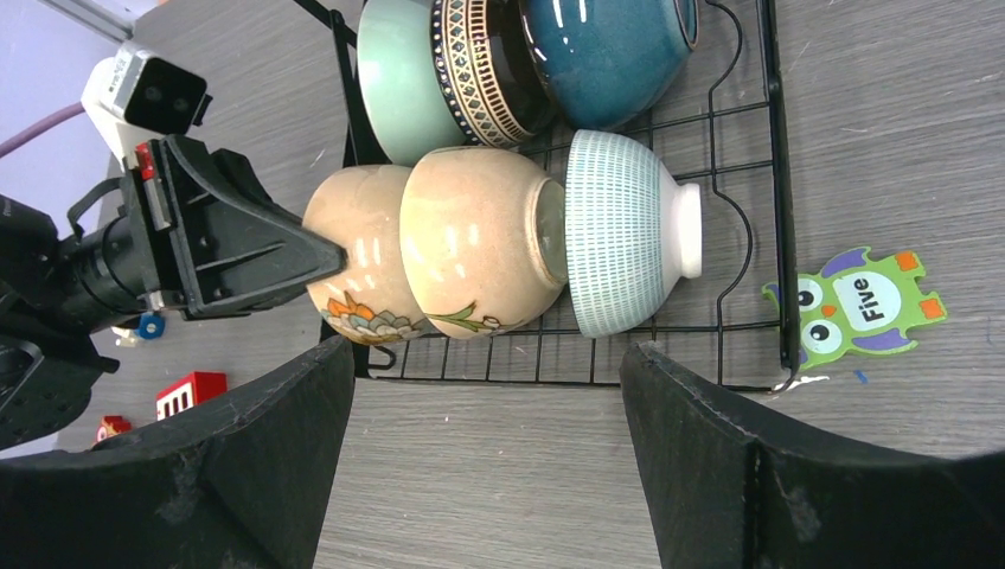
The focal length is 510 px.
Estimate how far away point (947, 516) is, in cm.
4.7
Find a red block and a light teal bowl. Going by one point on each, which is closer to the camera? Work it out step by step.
Red block: at (204, 384), depth ≈ 48.3 cm
Light teal bowl: at (413, 123), depth ≈ 32.5 cm
Comparison: 32.5 < 48.3
Closer to the camera: light teal bowl
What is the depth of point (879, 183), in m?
0.274
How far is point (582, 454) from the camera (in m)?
0.323
